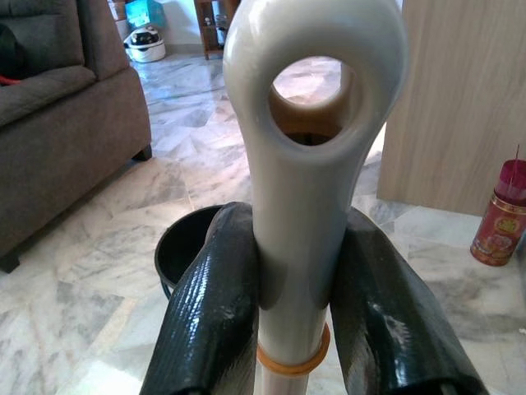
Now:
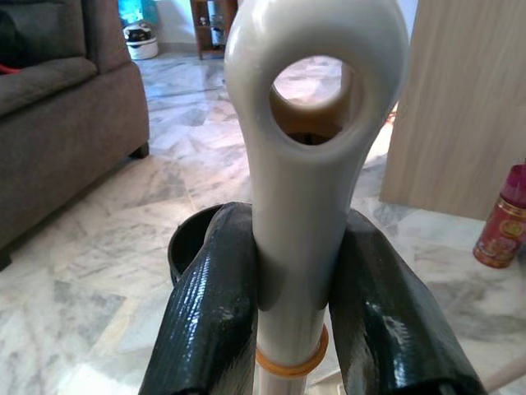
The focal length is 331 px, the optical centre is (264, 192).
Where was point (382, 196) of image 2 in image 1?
[379, 193]
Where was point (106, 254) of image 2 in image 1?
[107, 256]
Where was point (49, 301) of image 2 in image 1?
[53, 301]
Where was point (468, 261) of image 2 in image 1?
[464, 259]
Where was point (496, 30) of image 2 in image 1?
[485, 21]
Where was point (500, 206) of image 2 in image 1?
[494, 203]
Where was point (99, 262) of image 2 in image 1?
[100, 263]
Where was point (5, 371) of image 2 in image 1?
[10, 368]
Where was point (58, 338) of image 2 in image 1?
[59, 337]
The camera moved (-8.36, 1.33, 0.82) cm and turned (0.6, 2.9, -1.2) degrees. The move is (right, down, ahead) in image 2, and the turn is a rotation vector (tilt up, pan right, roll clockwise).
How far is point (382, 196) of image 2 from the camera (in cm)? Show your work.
In image 1: (379, 193)
Lens distortion: small
With the camera's turn undone = (379, 193) rotated by (-0.6, -2.9, 1.2) degrees = (360, 199)
Parallax in x = 360 − 382 = -22 px
Pixels from centre = 360 − 264 = 96 px
Depth = (focal length × move right − pixels from centre × move ahead) / parallax = (331 × (-8.36) − 96 × 0.82) / (-22) = (-2767.16 − 78.72) / (-22) = -2845.88 / (-22) = 129.4 cm
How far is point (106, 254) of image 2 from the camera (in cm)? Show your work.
In image 1: (107, 256)
Lens distortion: small
With the camera's turn undone = (107, 256) rotated by (-0.6, -2.9, 1.2) degrees = (84, 258)
Parallax in x = 84 − 106 = -22 px
Pixels from centre = 84 − 264 = -180 px
Depth = (focal length × move right − pixels from centre × move ahead) / parallax = (331 × (-8.36) − (-180) × 0.82) / (-22) = (-2767.16 − (-147.6)) / (-22) = -2619.56 / (-22) = 119.1 cm
